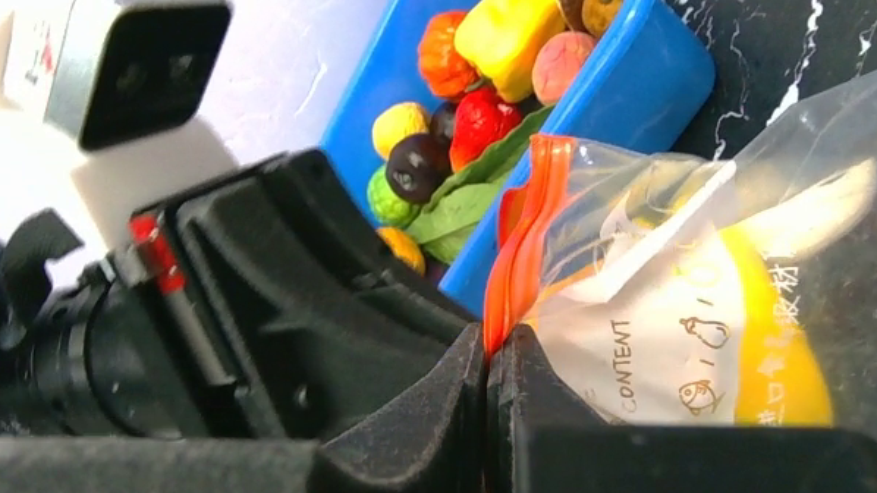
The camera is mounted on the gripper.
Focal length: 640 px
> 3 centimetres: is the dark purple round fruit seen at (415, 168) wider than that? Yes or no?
yes
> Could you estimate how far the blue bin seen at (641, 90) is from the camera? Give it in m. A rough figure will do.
approx. 0.39 metres
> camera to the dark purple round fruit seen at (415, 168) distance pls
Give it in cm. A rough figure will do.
approx. 56 centimetres
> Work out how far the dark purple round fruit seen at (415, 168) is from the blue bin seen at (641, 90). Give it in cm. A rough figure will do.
approx. 24 centimetres
